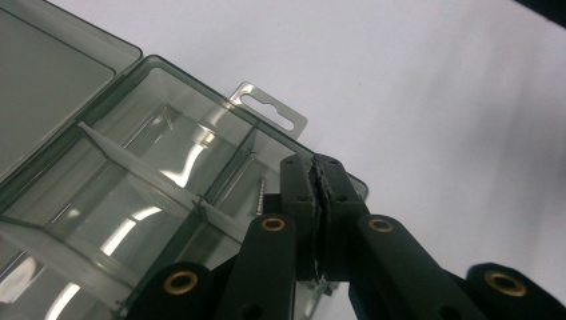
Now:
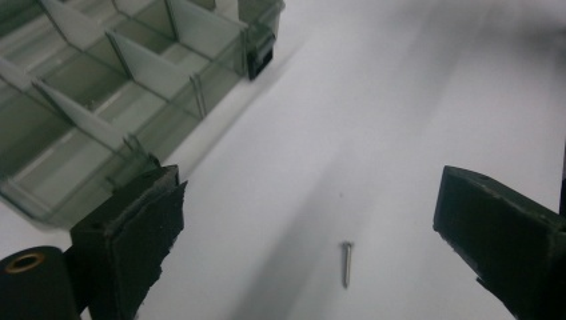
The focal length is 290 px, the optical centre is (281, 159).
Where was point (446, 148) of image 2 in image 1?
out of view
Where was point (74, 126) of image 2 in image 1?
out of view
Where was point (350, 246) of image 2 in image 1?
out of view
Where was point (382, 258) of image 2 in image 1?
out of view
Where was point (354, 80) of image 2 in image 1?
hidden
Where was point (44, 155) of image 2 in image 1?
out of view
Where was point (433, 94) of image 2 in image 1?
hidden
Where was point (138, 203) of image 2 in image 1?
on the gripper
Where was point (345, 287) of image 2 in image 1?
out of view
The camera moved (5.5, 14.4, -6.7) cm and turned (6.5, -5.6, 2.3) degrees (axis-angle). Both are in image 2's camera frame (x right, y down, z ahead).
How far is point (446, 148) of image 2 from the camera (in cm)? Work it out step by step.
Same point in image 1: out of view, so can't triangulate
Estimated depth: about 20.5 cm
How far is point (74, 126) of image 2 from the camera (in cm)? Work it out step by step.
Same point in image 1: out of view, so can't triangulate
Estimated depth: about 18.1 cm
